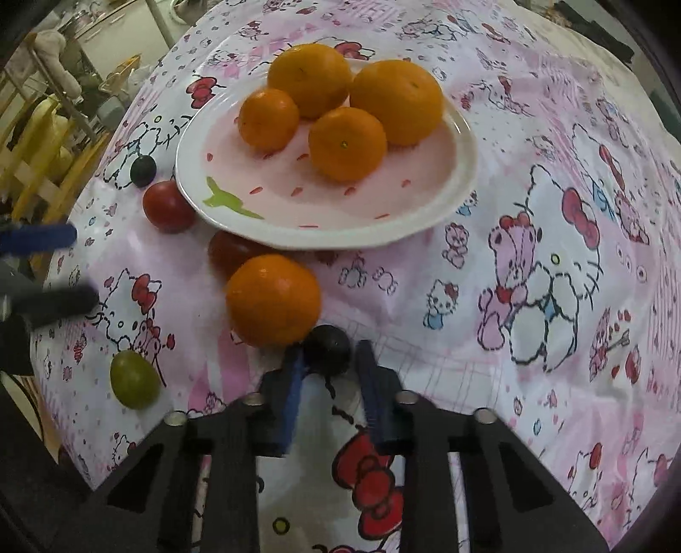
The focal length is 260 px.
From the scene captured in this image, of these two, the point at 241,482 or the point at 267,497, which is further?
the point at 267,497

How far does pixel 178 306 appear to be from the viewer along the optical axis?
0.129 m

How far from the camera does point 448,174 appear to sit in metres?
0.134

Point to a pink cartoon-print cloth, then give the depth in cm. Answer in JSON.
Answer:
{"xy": [553, 255], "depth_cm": 11.8}

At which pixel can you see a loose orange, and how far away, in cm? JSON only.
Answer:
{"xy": [273, 300], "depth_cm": 9.9}

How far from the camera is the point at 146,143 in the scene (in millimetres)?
158

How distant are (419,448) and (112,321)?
17.6 cm

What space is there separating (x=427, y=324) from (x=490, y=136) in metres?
0.160

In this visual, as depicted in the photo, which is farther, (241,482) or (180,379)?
(180,379)

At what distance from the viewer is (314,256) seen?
133 millimetres

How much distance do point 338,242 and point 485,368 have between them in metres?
0.094

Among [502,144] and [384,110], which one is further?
[502,144]

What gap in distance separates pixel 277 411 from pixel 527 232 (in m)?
0.160

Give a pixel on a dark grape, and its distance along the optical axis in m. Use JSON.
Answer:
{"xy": [328, 349], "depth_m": 0.110}

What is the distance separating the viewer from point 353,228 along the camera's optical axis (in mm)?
121

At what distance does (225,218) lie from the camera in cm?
11.6

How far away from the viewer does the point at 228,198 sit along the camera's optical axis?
0.441ft

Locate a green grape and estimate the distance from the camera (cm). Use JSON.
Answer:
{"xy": [134, 379], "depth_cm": 9.8}

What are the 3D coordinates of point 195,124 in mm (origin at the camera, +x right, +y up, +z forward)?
(-97, 115, 146)

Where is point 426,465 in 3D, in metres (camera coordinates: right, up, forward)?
(0.024, -0.045, 0.050)

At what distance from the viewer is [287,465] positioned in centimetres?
10.0
